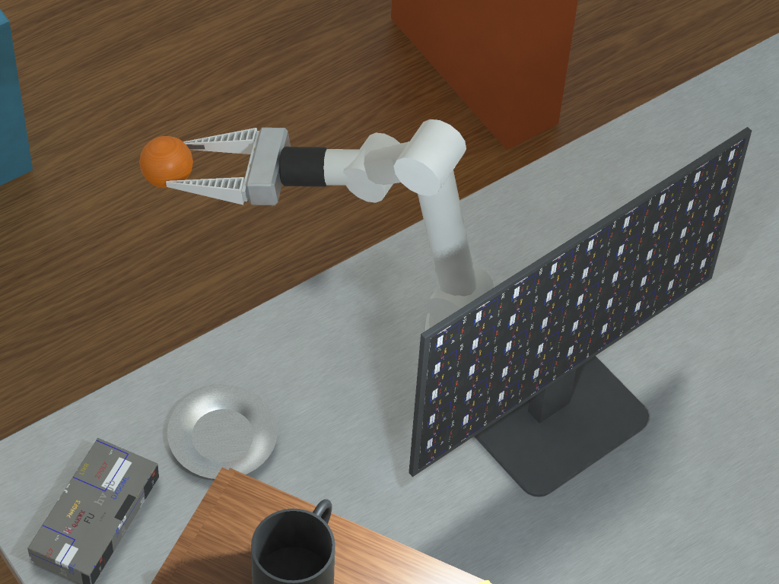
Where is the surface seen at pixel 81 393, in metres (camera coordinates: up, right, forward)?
(-0.184, -0.559, 4.006)

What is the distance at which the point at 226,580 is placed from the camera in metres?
2.373

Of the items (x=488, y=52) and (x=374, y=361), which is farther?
(x=488, y=52)

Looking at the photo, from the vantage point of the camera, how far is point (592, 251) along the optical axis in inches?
108.10

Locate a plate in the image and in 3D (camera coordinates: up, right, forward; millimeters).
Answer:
[222, 430], at (-191, -230, 3045)

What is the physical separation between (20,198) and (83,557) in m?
1.492

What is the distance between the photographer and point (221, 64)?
446.1cm

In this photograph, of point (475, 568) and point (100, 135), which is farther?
point (100, 135)

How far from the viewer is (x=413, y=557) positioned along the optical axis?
239.7 centimetres

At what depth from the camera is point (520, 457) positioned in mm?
3031

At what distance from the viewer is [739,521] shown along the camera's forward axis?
299.8cm

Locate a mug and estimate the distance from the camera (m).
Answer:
(294, 547), 2.394 m

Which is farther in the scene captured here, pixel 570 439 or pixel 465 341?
pixel 570 439

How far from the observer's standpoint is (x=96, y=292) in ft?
13.559

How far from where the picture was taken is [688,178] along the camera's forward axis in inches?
109.52

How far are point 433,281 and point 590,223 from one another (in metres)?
0.260

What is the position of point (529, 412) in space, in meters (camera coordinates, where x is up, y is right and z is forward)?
(-0.167, 0.195, 3.071)

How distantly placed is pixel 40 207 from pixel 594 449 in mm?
1576

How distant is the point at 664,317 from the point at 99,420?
2.689ft
